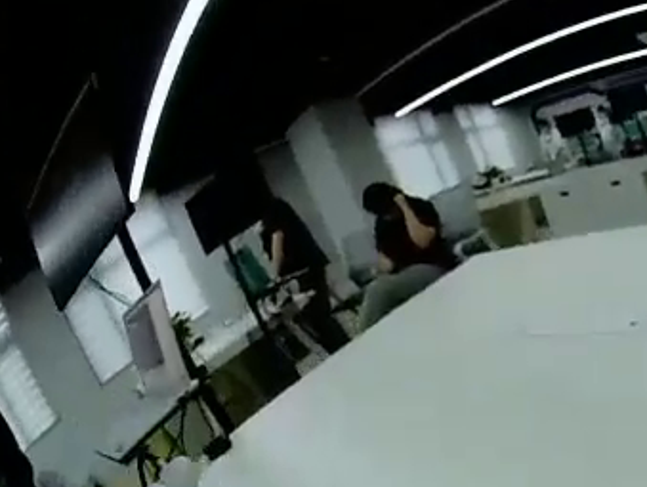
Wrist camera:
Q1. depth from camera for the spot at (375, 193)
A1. 2.34 meters

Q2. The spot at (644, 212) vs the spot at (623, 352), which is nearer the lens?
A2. the spot at (623, 352)

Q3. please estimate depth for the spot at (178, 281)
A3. 3.78 meters

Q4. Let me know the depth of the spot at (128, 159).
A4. 3.20 meters

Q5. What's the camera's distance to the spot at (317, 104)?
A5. 4.20 meters

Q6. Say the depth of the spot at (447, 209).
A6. 2.33 meters

